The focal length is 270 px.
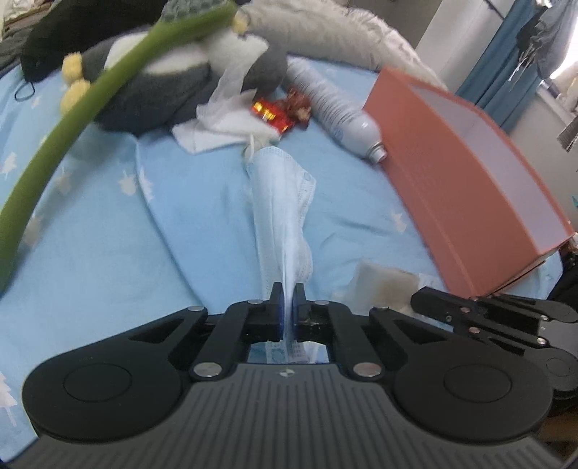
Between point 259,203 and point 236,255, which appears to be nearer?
point 259,203

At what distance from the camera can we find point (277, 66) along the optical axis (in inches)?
12.97

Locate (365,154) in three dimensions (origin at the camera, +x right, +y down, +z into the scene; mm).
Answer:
(105, -99, 355)

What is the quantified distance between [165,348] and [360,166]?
33.9cm

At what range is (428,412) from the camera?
0.041 meters

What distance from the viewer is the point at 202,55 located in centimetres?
27.4

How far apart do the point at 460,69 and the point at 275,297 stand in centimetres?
255.1

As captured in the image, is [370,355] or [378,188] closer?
[370,355]

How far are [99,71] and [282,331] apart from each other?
13.75 inches

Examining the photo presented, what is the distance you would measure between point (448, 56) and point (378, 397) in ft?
7.826

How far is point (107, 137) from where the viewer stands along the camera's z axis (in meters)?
0.243

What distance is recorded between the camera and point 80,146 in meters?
0.233

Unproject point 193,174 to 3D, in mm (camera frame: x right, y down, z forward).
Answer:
(-98, -53, 262)

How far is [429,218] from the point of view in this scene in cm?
29.7

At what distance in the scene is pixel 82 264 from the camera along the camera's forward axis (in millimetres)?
174

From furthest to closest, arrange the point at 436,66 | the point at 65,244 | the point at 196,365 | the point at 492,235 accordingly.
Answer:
the point at 436,66 → the point at 492,235 → the point at 65,244 → the point at 196,365

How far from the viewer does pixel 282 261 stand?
0.510 feet

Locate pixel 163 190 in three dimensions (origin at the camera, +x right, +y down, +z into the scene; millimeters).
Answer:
(-119, -34, 236)

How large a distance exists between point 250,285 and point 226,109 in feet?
0.726

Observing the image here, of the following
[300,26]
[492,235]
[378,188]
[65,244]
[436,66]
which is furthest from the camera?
[436,66]

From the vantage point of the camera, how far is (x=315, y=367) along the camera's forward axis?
6.1 cm

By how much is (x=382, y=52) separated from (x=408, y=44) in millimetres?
600

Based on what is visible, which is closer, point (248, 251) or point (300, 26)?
point (248, 251)
